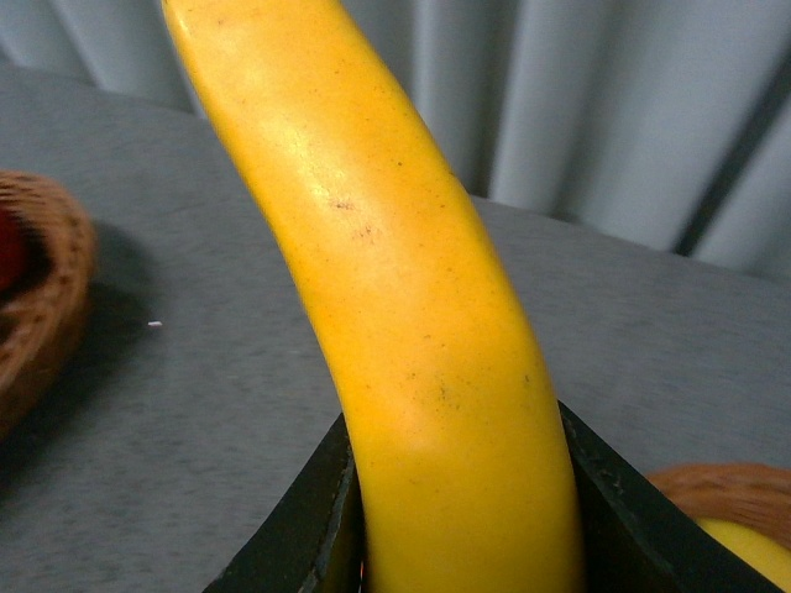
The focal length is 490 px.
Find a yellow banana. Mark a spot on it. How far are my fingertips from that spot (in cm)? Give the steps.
Where the fingertips would meet: pixel (434, 413), depth ≈ 10.0 cm
Yellow banana: pixel (396, 298), depth ≈ 7.3 cm
Ahead = object depth - fingertip depth = 7.3 - 10.0 = -2.7 cm
Right of the fingertips ≈ -0.8 cm
Down from the fingertips ≈ -2.3 cm
Straight-line distance = √(ahead² + right² + down²) = √((-2.7)² + (-0.8)² + (-2.3)²) = 3.6 cm
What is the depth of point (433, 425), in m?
0.069
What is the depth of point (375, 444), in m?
0.072
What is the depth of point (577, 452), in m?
0.081
